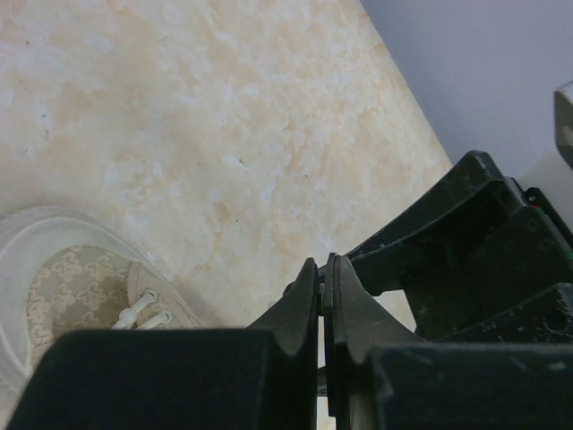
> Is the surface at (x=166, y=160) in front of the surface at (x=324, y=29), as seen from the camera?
yes
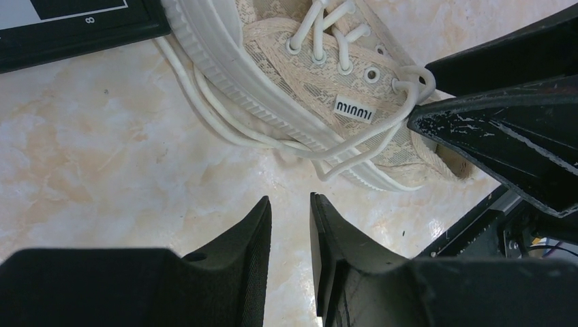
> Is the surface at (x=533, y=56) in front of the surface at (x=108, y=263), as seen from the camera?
no
